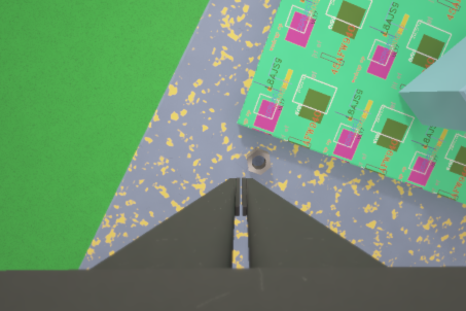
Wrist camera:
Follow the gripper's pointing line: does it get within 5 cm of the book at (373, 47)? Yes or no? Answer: No.
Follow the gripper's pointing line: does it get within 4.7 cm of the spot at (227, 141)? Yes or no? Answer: Yes.
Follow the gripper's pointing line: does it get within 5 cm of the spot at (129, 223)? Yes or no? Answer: No.
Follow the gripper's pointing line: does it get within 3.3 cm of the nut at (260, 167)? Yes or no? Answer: Yes.
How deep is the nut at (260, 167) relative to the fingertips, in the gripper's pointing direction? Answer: 2.9 cm.
